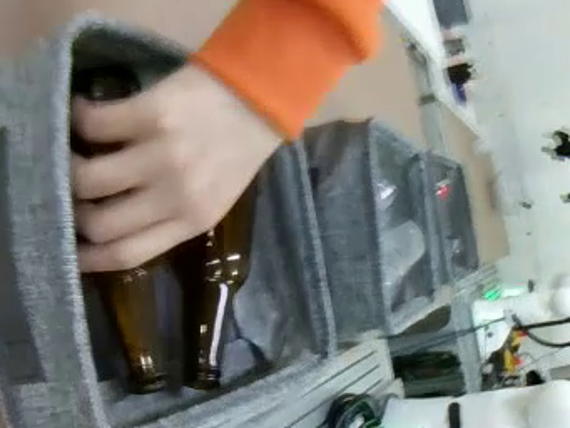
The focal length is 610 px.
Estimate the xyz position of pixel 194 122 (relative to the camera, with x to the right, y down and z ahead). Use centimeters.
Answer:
(-4.6, -4.6, 30.4)

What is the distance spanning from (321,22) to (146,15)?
0.230 meters

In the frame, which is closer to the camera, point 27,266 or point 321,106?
point 27,266

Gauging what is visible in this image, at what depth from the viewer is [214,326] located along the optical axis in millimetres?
424

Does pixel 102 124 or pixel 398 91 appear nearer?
pixel 102 124

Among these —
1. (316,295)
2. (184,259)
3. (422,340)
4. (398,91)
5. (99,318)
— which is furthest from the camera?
(422,340)

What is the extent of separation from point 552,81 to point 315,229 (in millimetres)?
3293

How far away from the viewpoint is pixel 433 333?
6.977 feet

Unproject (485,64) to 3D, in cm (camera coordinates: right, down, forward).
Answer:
(119.8, -94.2, 350.4)

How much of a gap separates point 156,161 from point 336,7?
0.397 feet

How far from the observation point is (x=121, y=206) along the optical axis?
0.312 m

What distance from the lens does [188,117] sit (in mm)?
302

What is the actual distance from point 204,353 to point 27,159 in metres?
0.196

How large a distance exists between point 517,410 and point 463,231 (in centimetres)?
37.0

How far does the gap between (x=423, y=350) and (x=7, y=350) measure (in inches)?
80.26

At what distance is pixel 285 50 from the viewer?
0.311 m

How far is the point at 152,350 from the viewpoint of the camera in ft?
1.227

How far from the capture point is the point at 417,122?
4.190 ft

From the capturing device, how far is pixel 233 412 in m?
0.351

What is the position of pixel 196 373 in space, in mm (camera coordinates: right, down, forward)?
(-63, 109, 409)

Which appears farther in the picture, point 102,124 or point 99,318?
point 99,318

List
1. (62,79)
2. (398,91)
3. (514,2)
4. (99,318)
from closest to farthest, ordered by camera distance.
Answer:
(62,79)
(99,318)
(398,91)
(514,2)

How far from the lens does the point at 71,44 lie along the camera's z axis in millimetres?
275
